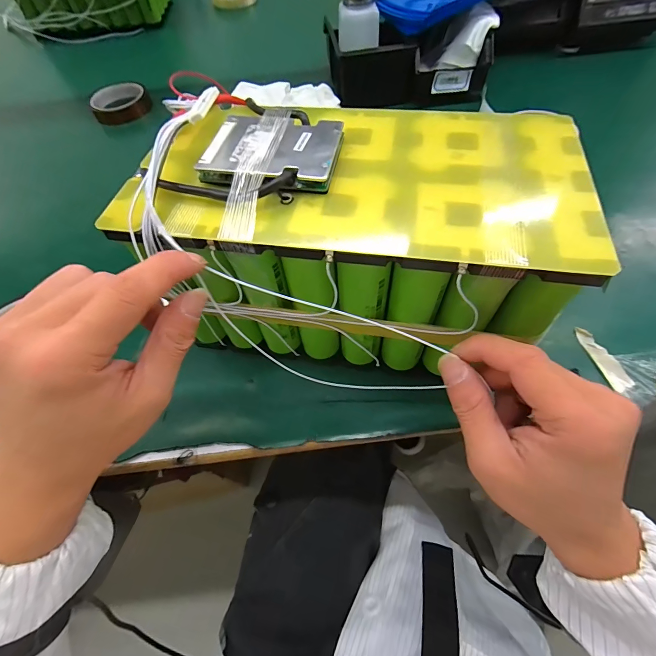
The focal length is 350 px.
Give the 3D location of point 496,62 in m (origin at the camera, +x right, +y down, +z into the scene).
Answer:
(0.269, -0.422, 0.550)

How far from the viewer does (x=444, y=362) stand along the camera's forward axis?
0.672 feet

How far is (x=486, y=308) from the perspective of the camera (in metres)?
0.20

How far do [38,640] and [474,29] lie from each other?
0.72 meters

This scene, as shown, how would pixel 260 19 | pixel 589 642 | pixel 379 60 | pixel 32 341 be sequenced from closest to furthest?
1. pixel 32 341
2. pixel 589 642
3. pixel 379 60
4. pixel 260 19

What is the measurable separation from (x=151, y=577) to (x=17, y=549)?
0.99 metres

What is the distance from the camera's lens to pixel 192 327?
0.622 ft

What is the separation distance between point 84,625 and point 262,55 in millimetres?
1671

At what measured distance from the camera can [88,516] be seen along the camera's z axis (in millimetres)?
206

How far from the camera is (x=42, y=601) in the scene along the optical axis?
17.3 centimetres

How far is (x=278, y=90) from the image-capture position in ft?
1.66

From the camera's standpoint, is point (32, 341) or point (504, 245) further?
point (504, 245)

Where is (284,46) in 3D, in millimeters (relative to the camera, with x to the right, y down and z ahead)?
(-143, -927, 1137)

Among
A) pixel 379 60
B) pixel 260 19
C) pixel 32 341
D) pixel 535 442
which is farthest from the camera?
pixel 260 19

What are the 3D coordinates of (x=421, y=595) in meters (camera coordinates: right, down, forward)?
(0.092, 0.263, 0.339)

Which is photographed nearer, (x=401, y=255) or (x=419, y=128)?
(x=401, y=255)

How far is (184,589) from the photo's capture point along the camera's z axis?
941 millimetres

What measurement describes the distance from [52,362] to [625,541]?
29.7 centimetres

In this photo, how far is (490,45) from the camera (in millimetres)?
461

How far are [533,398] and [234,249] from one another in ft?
0.57

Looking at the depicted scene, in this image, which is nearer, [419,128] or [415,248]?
[415,248]

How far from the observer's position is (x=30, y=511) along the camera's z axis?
166 millimetres

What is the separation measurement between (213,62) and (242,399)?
1290 millimetres
